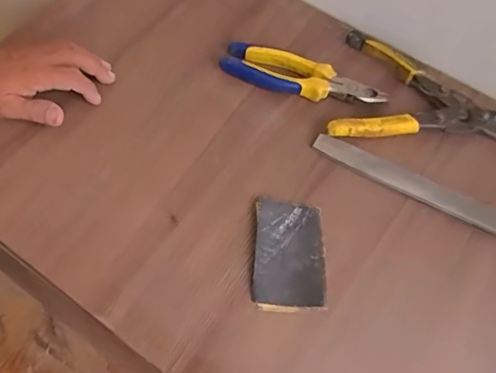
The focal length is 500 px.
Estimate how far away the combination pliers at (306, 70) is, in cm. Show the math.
Edge pixels: (222, 56), (389, 99)
Actual size across the line of sight ≈ 21.0 cm
Size in the image = √((389 − 222)² + (99 − 56)²) = 172 px
Distance from the camera = focal length × actual size / size in the image = 500 × 21.0 / 172 = 61.0 cm
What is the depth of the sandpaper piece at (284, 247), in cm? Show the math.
Edge pixels: (293, 203), (288, 312)
Actual size across the line of sight ≈ 11.1 cm
Size in the image = √((293 − 288)² + (312 − 203)²) = 109 px
Distance from the camera = focal length × actual size / size in the image = 500 × 11.1 / 109 = 50.9 cm
